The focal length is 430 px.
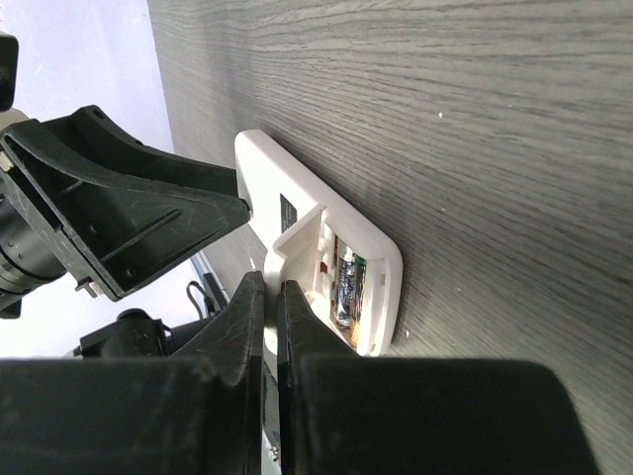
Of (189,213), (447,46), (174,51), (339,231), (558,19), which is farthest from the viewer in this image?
(174,51)

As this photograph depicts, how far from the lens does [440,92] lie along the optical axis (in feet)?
0.37

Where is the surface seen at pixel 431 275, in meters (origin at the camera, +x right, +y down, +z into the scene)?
(0.035, 0.012, 0.135)

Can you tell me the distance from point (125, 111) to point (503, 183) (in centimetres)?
61.6

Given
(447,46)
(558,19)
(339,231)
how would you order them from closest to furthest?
1. (558,19)
2. (447,46)
3. (339,231)

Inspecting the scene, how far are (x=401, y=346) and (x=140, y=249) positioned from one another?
0.475ft

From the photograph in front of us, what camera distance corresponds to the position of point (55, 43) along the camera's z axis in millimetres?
527

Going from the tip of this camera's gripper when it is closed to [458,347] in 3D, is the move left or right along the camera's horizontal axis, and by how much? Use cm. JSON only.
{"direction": "right", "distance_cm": 5.8}

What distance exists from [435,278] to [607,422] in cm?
5.4

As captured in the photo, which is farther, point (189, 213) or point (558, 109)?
point (189, 213)

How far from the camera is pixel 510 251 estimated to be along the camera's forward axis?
0.346ft

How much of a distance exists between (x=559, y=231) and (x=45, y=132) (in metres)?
0.22

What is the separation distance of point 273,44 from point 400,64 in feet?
0.31

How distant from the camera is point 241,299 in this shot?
0.382ft

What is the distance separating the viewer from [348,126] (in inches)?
6.20

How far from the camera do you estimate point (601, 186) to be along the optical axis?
8.3cm

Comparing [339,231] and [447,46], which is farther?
[339,231]

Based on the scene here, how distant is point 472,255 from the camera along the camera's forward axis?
4.62 inches

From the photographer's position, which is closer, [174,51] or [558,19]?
[558,19]

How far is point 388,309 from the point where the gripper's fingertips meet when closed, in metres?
0.04

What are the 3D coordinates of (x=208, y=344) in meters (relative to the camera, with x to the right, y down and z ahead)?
(-0.022, 0.022, 0.085)

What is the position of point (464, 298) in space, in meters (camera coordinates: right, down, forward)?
(0.041, 0.017, 0.124)

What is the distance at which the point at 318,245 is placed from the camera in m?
0.16

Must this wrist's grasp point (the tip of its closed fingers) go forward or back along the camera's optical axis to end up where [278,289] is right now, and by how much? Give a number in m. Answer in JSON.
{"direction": "back", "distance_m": 0.021}

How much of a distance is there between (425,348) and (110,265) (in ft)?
0.53

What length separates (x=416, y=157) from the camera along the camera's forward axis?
0.13 metres

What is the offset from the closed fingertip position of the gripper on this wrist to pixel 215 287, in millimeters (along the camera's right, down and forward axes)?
(-109, 44, 366)
